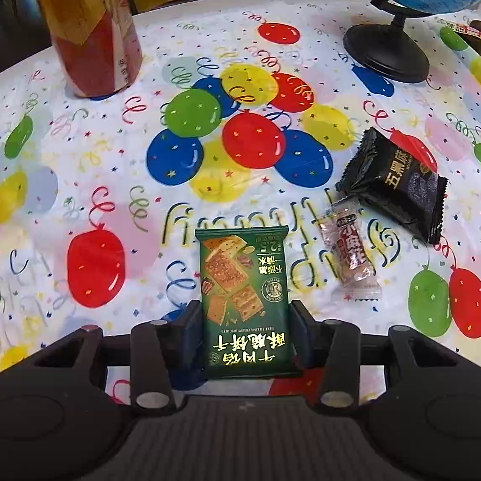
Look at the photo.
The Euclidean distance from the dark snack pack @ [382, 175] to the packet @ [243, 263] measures 9.8 centimetres.
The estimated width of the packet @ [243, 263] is 4.3 centimetres.
